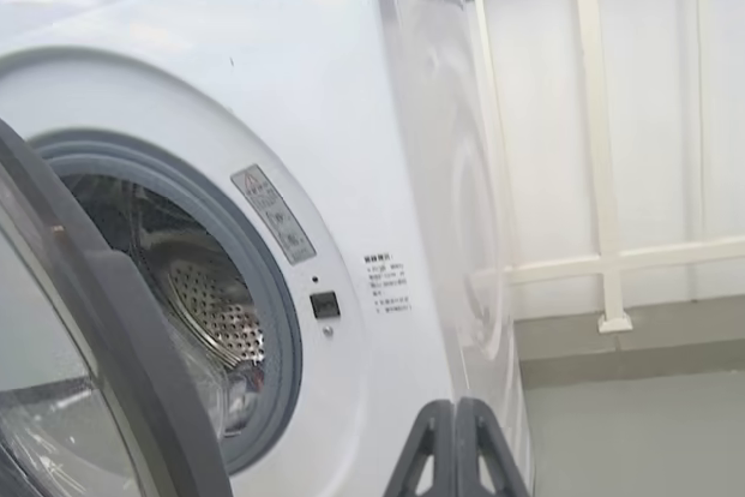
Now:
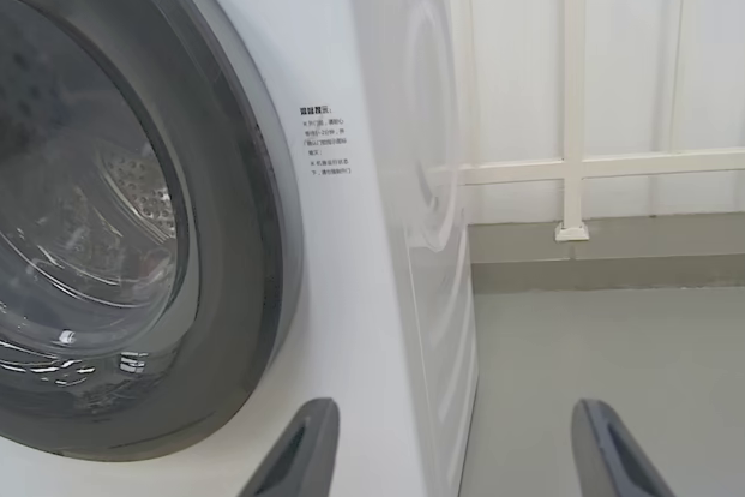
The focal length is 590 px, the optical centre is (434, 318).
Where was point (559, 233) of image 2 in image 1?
[602, 325]
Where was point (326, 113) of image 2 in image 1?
[388, 259]
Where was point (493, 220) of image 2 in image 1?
[536, 315]
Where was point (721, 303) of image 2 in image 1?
out of view
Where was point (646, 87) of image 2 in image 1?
[674, 181]
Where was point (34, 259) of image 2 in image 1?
hidden
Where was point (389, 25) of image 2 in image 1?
[437, 174]
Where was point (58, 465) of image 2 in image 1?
out of view
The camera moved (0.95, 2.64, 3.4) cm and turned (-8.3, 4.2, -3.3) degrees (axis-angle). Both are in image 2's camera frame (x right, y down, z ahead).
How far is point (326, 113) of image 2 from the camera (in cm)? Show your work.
Same point in image 1: (388, 259)
Lens distortion: small
With the camera's turn undone = (388, 259) rotated by (8.3, -4.2, 3.3) degrees = (348, 166)
Disparity in y = 166 - 113 = 53 px
Pixels from centre = 166 - 318 = -152 px
Depth = (focal length * move down - pixels from centre * move ahead) / disparity = (590 * 2.64 - (-152) * 3.4) / 53 = (1557.6 - (-516.8)) / 53 = 2074.4 / 53 = 39.1 cm
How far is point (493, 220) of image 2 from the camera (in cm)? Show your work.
Same point in image 1: (536, 315)
Lens distortion: small
With the camera's turn undone = (536, 315) rotated by (8.3, -4.2, 3.3) degrees = (495, 234)
Disparity in y = 234 - 220 = 14 px
Pixels from centre = 234 - 318 = -84 px
Depth = (focal length * move down - pixels from centre * move ahead) / disparity = (590 * 2.64 - (-84) * 3.4) / 14 = (1557.6 - (-285.6)) / 14 = 1843.2 / 14 = 131.7 cm
